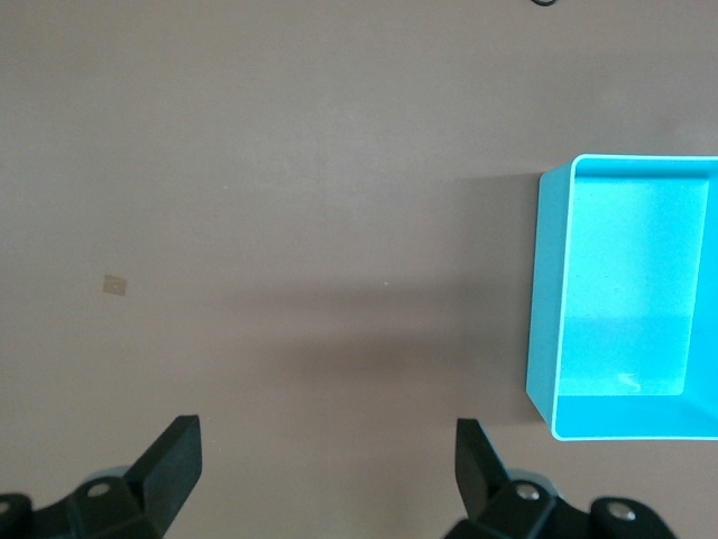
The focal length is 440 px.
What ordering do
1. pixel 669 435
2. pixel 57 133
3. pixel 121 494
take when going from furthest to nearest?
pixel 57 133, pixel 669 435, pixel 121 494

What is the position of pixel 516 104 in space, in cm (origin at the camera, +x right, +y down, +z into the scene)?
(19.3, -20.8, 53.9)

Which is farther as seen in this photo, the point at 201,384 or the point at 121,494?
the point at 201,384

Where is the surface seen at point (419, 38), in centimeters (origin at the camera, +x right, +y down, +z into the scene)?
(7.0, -28.4, 52.7)

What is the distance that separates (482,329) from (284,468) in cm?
33.3

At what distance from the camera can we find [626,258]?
566mm

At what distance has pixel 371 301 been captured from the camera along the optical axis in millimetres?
570

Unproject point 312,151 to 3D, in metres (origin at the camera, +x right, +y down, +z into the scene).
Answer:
(-0.062, -0.150, 0.543)

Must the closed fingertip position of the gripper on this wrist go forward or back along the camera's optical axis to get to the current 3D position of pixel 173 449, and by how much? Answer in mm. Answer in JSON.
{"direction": "back", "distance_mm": 36}

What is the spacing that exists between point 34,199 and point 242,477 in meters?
0.456

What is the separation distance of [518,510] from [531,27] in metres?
0.582

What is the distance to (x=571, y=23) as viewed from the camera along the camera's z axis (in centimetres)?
52.7

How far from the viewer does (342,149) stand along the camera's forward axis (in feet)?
1.782

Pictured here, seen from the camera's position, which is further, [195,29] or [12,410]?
[12,410]

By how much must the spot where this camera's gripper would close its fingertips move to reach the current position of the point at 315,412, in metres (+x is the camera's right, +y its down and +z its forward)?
(-0.052, 0.132, 0.424)

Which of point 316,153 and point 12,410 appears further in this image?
point 12,410

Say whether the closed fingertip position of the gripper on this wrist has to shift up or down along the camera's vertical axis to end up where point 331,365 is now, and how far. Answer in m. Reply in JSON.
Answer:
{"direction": "down", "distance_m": 0.066}

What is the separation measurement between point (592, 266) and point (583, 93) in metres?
0.219

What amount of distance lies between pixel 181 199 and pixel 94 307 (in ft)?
0.605

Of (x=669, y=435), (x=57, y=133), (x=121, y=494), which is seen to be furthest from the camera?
(x=57, y=133)

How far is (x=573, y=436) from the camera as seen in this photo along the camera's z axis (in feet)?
1.643

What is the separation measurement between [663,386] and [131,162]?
30.10 inches

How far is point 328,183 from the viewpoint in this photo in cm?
54.9

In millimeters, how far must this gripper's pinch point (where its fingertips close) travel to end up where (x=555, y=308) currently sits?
403

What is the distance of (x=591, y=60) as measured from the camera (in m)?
0.534

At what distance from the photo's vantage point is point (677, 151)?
0.550 metres

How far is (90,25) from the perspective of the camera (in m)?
0.519
